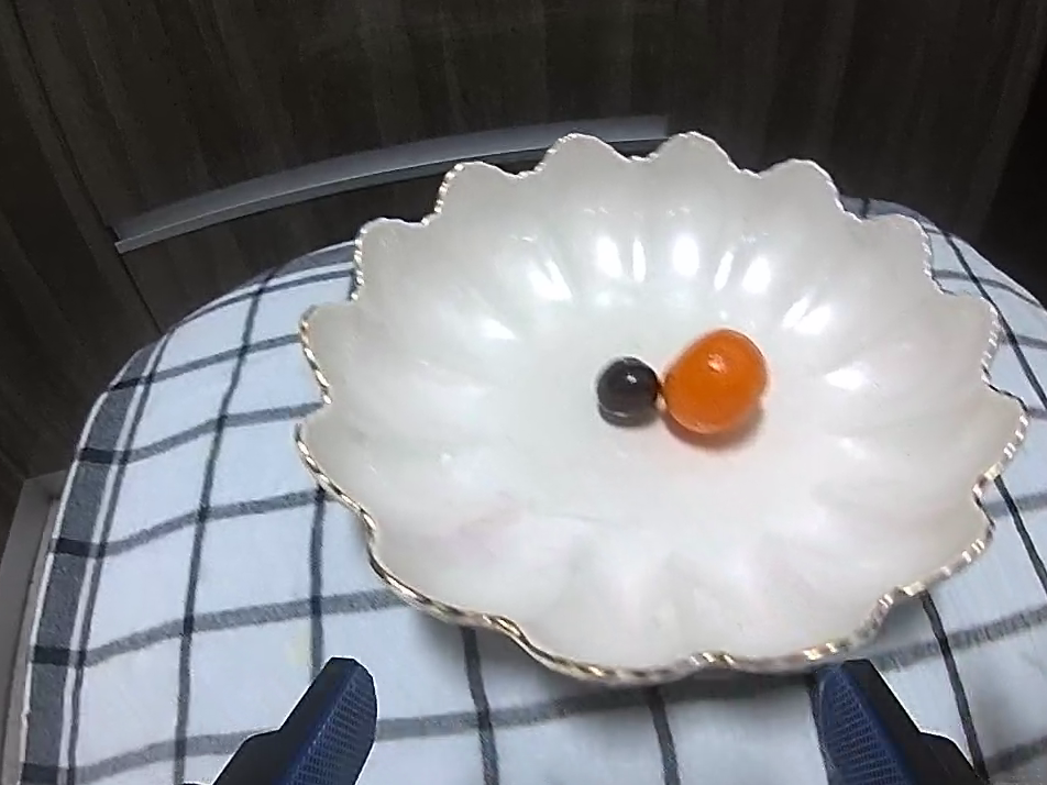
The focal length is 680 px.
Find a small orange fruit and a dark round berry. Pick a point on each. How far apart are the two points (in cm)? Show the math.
Small orange fruit: pixel (714, 382), depth ≈ 26.0 cm
Dark round berry: pixel (629, 389), depth ≈ 27.3 cm
Offset across the image ≈ 3.3 cm
Depth offset = 27.3 − 26.0 = 1.3 cm
Straight-line distance = √(offset across the image² + depth offset²) = √(3.3² + 1.3²) = 3.5 cm
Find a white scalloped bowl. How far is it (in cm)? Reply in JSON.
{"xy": [662, 554], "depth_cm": 25.5}
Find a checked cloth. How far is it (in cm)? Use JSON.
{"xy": [189, 510], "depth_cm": 26.9}
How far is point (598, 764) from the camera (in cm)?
21.5
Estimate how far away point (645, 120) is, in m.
0.57
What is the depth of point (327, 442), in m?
0.22
